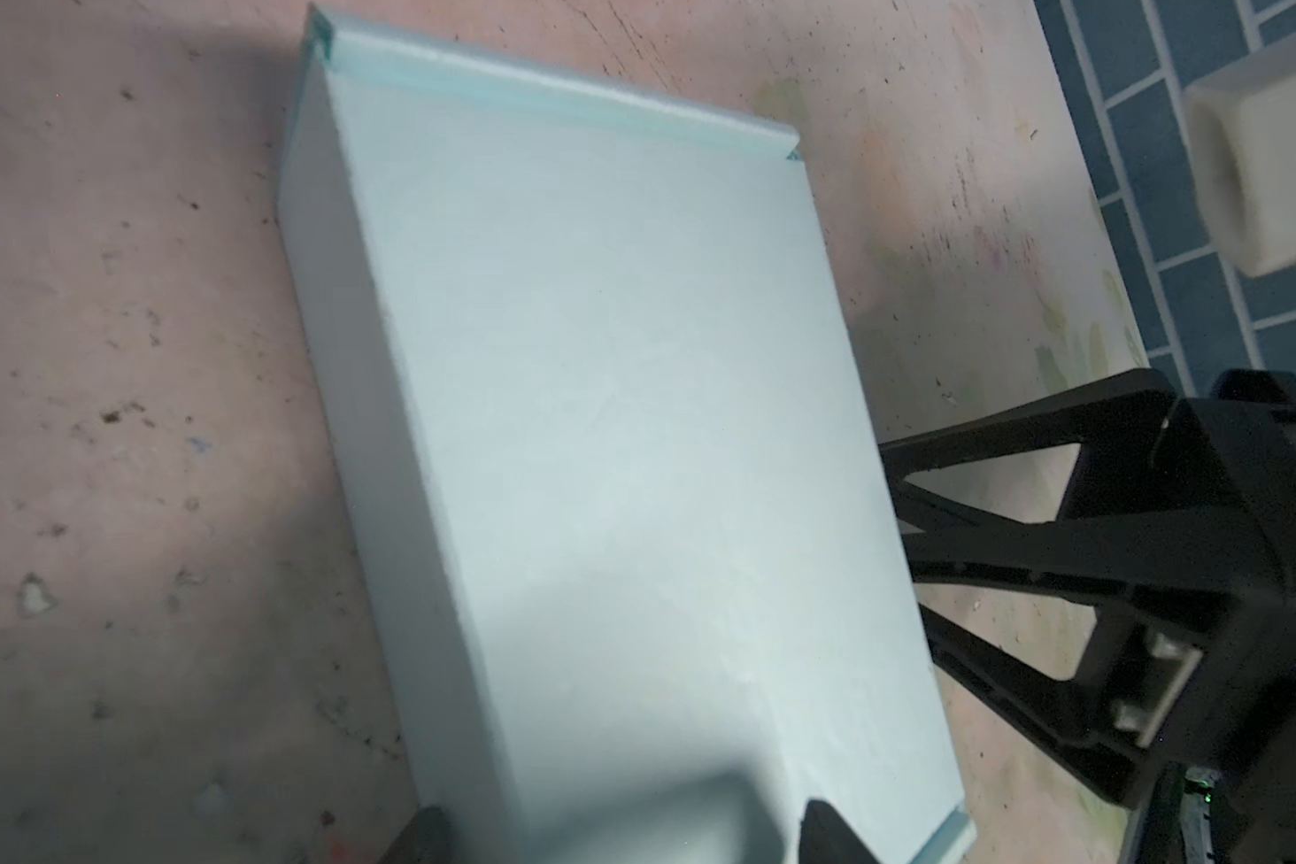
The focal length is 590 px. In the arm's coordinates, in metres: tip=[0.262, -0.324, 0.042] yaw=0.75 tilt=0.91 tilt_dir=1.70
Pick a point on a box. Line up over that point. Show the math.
Box: at (603, 420)
Where the gripper would land: (616, 832)
Offset right in the picture ≈ -0.009 m
Offset up in the picture ≈ 0.059 m
Picture right, in the arm's axes = (cos(yaw), sin(yaw)) = (cos(0.75), sin(0.75)) = (0.732, 0.682)
Picture up, in the arm's axes = (-sin(yaw), cos(yaw)) = (-0.682, 0.732)
Move = offset right × picture right + offset up × picture up = -0.009 × (0.732, 0.682) + 0.059 × (-0.682, 0.732) = (-0.047, 0.037) m
Target = tip + move = (0.262, -0.324) + (-0.047, 0.037) = (0.215, -0.287) m
Distance to move = √((-0.047)² + 0.037²) = 0.060 m
Lined up before the move (within 0.02 m)? 0.060 ≥ 0.02, so no
